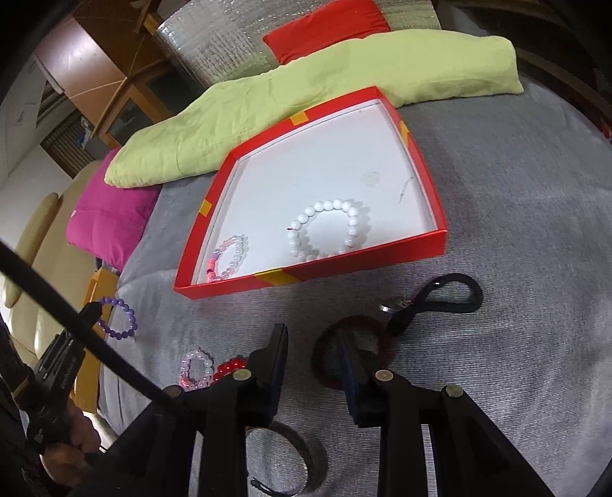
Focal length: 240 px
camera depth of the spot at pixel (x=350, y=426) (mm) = 120
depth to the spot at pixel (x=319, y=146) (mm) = 268
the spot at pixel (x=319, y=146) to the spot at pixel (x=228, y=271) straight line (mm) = 187
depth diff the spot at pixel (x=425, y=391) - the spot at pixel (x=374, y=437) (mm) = -38
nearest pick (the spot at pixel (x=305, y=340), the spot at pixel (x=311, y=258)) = spot at pixel (x=305, y=340)
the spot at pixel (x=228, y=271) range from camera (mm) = 228
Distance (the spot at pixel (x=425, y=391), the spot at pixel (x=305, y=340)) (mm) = 102
